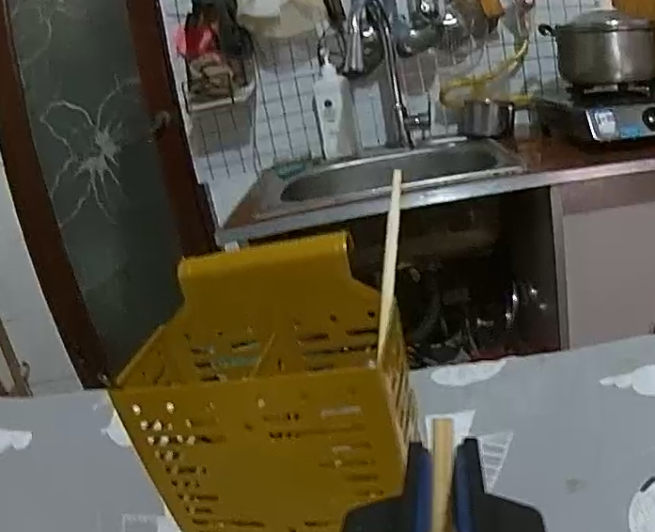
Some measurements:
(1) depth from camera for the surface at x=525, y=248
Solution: That's 119.7 cm.
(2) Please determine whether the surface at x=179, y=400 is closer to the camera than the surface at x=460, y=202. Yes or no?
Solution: yes
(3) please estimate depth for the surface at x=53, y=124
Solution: That's 158.5 cm.
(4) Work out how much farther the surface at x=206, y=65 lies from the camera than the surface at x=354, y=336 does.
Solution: By about 100.5 cm.
